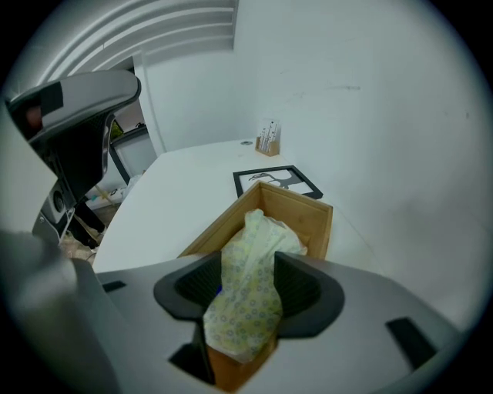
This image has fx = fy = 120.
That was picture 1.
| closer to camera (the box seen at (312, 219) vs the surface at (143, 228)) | The box seen at (312, 219) |
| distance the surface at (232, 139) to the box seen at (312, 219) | 1362 millimeters |
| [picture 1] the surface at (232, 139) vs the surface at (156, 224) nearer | The surface at (156, 224) |
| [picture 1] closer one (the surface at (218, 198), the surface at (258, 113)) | The surface at (218, 198) |
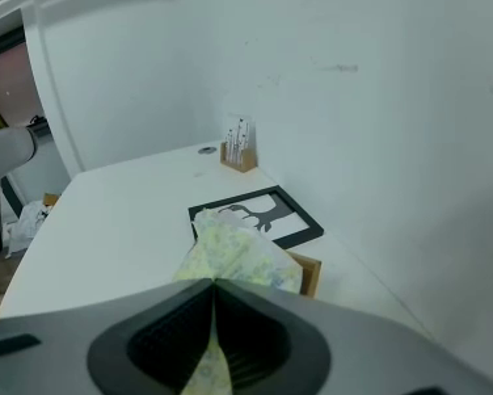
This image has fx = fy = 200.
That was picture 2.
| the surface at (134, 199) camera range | 431 millimeters |
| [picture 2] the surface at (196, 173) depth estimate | 527 millimeters |
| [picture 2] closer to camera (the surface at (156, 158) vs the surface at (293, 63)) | The surface at (293, 63) |
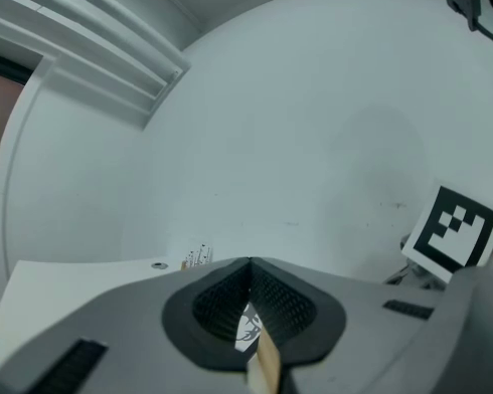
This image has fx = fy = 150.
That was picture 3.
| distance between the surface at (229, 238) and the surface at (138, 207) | 780 millimeters |
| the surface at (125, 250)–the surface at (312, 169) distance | 1333 millimeters |
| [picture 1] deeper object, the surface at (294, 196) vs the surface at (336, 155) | The surface at (336, 155) |
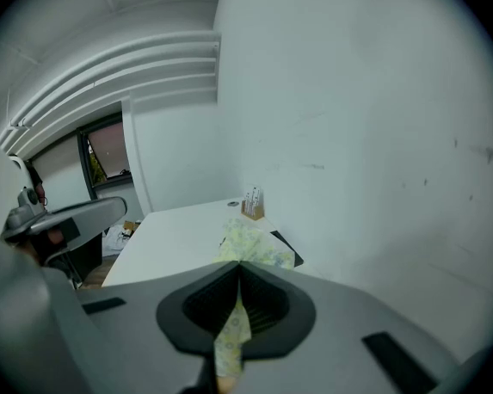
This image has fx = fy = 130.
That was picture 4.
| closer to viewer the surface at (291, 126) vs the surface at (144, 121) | The surface at (291, 126) |
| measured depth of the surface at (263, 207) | 556 millimeters |
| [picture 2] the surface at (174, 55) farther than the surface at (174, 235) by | 727 millimeters |
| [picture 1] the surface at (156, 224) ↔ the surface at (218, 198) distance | 158 millimeters |
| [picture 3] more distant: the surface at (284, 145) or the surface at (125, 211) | The surface at (125, 211) |
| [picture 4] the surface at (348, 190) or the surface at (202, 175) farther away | The surface at (202, 175) |
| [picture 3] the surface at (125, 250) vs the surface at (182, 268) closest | The surface at (182, 268) |
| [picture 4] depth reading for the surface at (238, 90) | 559 millimeters |
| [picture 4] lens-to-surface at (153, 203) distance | 1186 millimeters |
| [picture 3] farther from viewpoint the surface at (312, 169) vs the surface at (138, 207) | The surface at (138, 207) |
